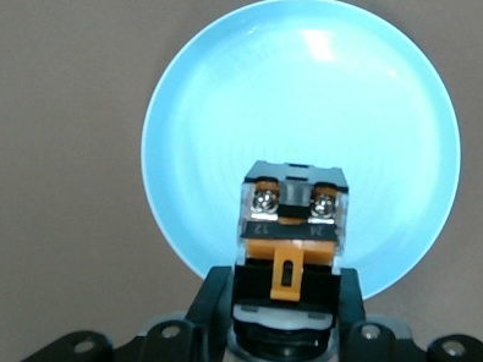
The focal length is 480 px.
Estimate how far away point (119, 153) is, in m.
0.294
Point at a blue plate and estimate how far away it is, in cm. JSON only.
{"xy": [292, 78], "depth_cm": 28.7}
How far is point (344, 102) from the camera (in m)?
0.288
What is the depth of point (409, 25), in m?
0.287
